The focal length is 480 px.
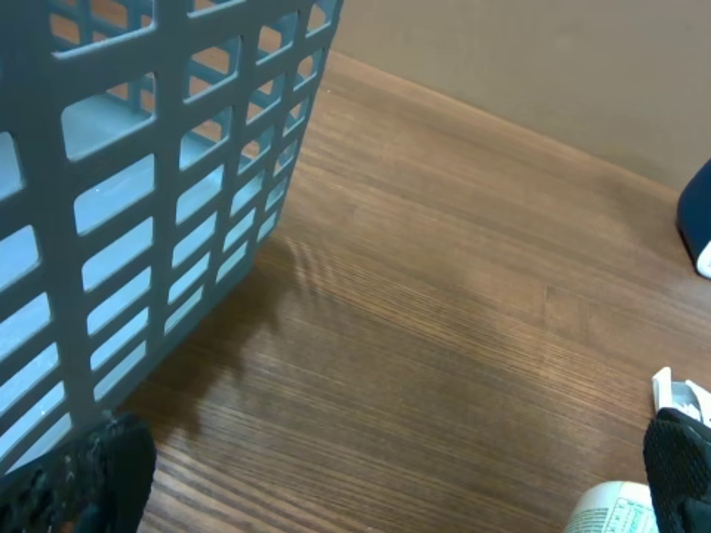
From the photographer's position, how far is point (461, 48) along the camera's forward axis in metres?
0.542

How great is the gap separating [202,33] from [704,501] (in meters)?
0.145

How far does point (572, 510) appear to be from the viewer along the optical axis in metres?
0.240

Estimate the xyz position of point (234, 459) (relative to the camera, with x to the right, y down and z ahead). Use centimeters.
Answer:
(-5.5, 8.9, 22.6)

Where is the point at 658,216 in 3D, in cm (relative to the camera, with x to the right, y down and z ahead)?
(32.8, -5.4, 48.8)

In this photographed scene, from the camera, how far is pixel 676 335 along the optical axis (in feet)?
1.173

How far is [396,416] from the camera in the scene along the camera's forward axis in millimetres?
258

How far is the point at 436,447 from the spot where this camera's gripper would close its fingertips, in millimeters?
170

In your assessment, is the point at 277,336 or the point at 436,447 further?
the point at 277,336

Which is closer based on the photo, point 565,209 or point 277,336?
point 277,336

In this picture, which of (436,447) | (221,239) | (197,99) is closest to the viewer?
(197,99)

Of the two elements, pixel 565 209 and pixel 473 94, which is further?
pixel 473 94

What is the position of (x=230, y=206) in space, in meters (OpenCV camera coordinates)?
(-0.050, -0.024, 0.200)

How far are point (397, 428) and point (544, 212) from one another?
0.280 meters

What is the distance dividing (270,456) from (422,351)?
109 millimetres

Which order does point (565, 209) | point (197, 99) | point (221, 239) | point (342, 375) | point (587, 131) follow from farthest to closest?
point (587, 131), point (565, 209), point (342, 375), point (221, 239), point (197, 99)

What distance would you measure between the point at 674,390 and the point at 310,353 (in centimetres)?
24.1

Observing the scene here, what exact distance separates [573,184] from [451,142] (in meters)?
0.140

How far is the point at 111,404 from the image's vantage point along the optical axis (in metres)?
0.206

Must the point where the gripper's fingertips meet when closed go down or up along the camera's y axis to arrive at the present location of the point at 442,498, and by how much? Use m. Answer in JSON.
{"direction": "down", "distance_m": 0.080}

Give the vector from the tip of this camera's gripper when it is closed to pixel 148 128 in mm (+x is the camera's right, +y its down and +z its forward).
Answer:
(-60, -69, 31)

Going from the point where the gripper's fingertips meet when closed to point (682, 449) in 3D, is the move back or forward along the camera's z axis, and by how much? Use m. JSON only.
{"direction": "back", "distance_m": 0.018}

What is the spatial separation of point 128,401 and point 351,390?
108 millimetres

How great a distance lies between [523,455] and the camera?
0.842 feet

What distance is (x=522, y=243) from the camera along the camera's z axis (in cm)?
39.7

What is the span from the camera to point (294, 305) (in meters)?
0.296

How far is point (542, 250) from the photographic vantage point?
39.5 centimetres
